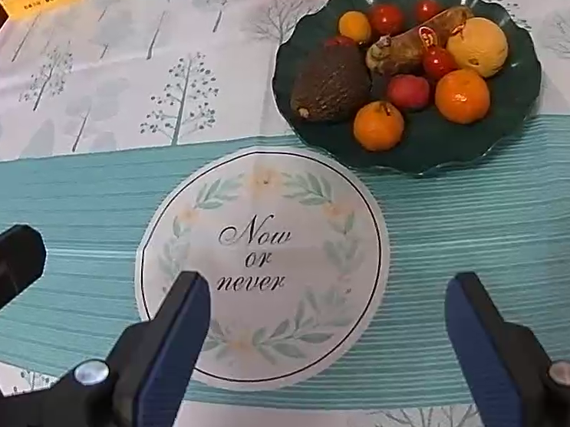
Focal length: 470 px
> In image pixels, stepping by dx = x of the dark brown textured fruit seen at (331, 84) minus x of the yellow round fruit seen at (476, 46) moves you which way, right or left?
left
> If the gripper were lined up over the yellow round fruit seen at (476, 46) but meant to reach the dark brown textured fruit seen at (331, 84), which way should it shift in the image, left or right?
left
> Set down on a tray, which would leave more free space on it, the dark green plate seen at (433, 143) or the yellow round fruit seen at (476, 46)?
the yellow round fruit
> If the yellow round fruit seen at (476, 46) and the dark green plate seen at (433, 143) were moved into a crowded drawer, which would need the larger clear patch, the yellow round fruit seen at (476, 46) or the dark green plate seen at (433, 143)?
the dark green plate
